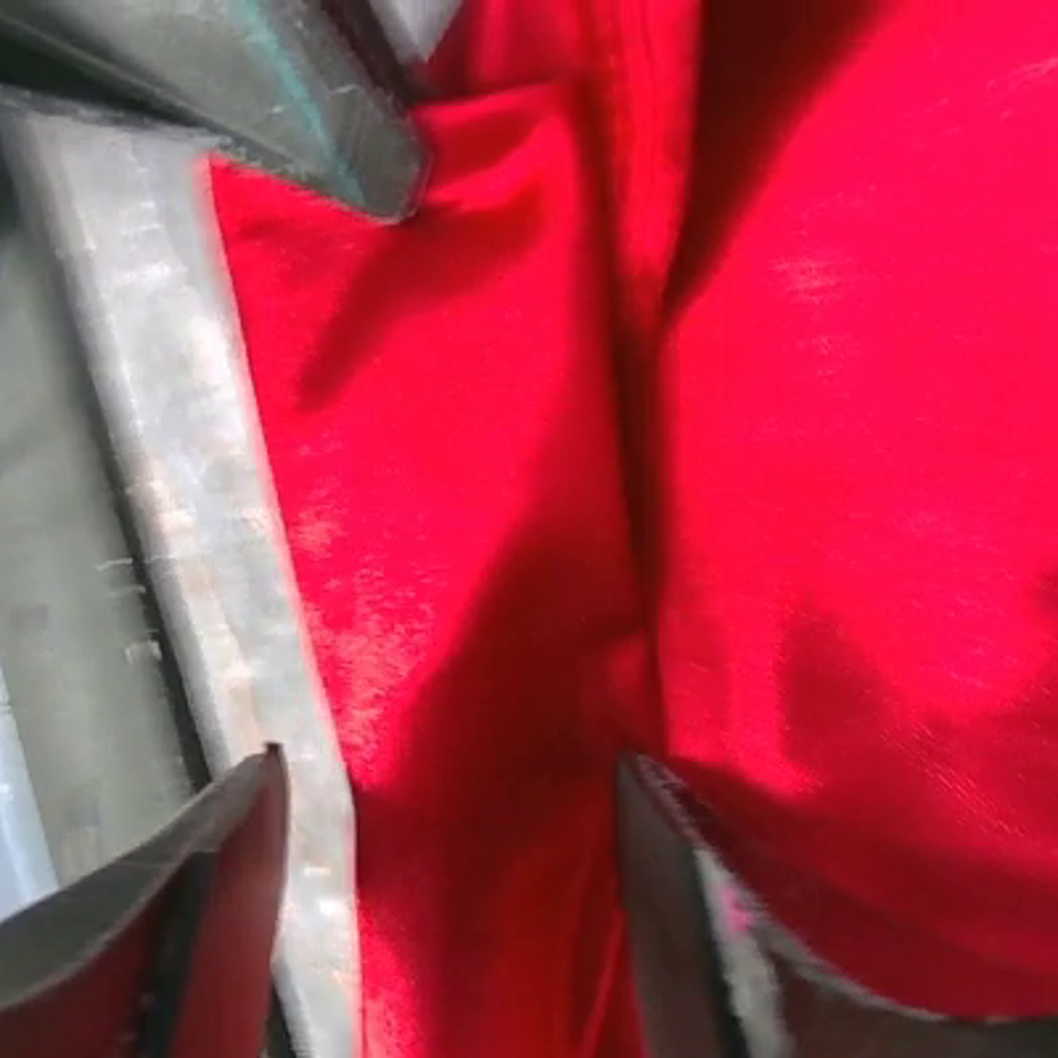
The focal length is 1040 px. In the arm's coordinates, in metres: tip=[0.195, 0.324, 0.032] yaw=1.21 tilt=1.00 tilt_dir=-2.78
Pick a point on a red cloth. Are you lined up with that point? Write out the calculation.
Red cloth: at (805, 421)
Spot straight below the gripper: (450, 781)
Error right in the picture ≈ 0.040 m
Error up in the picture ≈ 0.050 m
Picture right, in the arm's axes = (cos(yaw), sin(yaw)) = (cos(1.21), sin(1.21)) = (0.353, 0.936)
Picture up, in the arm's axes = (-sin(yaw), cos(yaw)) = (-0.936, 0.353)
Move = error right * picture right + error up * picture up = 0.040 * (0.353, 0.936) + 0.050 * (-0.936, 0.353) = (-0.033, 0.055) m
Target = tip + move = (0.195, 0.324) + (-0.033, 0.055) = (0.162, 0.379) m
Length of the move = sqrt((-0.033)^2 + 0.055^2) = 0.064 m
Lined up (within 0.02 m)? 0.064 >= 0.02, so no
